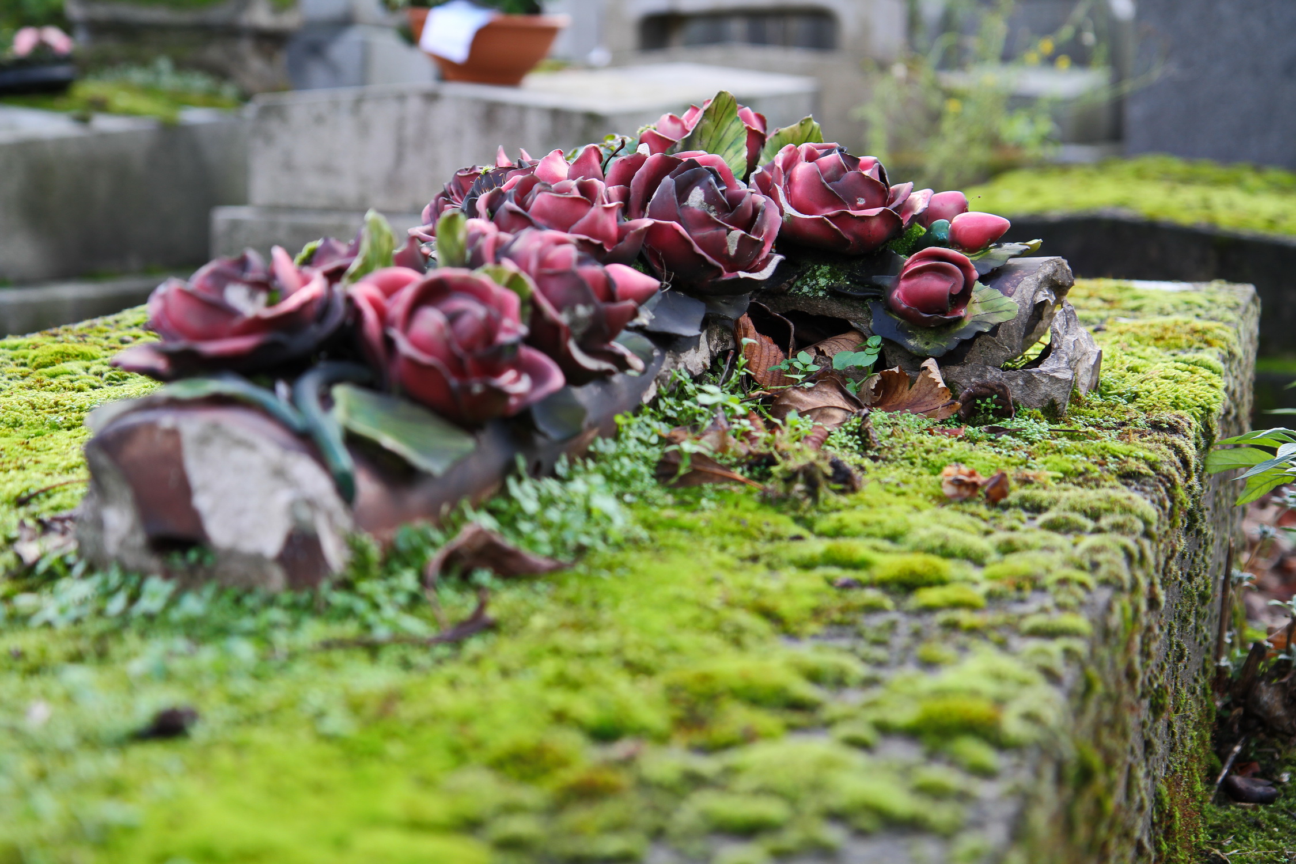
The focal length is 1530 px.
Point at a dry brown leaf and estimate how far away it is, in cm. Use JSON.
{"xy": [485, 556], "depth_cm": 65.4}
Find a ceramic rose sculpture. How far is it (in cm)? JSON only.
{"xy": [569, 283], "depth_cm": 71.0}
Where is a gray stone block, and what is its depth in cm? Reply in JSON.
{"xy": [470, 126], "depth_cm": 194.9}
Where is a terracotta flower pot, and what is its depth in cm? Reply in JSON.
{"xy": [499, 48], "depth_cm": 205.3}
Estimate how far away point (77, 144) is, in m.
2.202
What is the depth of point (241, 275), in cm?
66.7
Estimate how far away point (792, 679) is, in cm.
58.7
